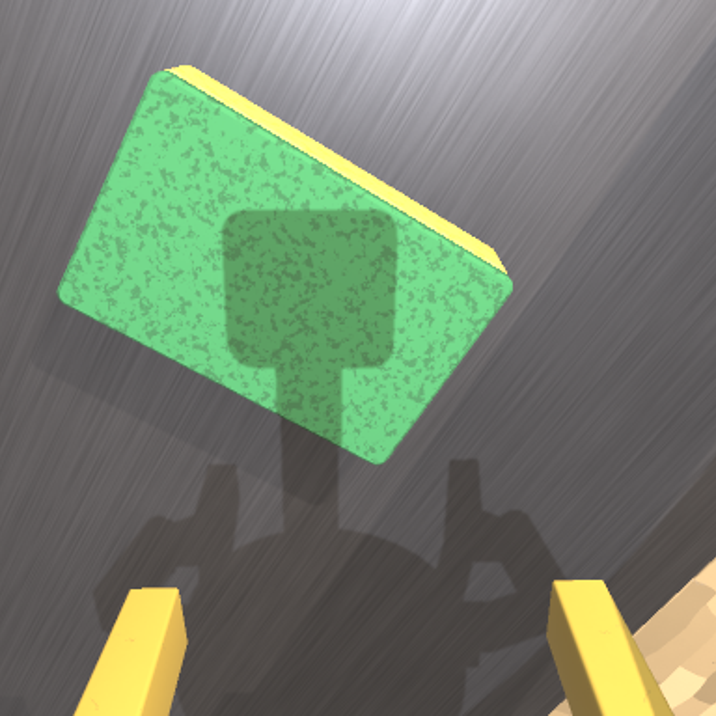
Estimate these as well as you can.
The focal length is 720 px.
How big is the gap between the gripper tips and the sponge @ (278, 267) in cm? 9.2
Work out how far left or right the surface at (584, 220) is from the claw. Report lengths in cm. Positive means right. 6.5
the depth at the surface at (698, 487) in cm? 24.3
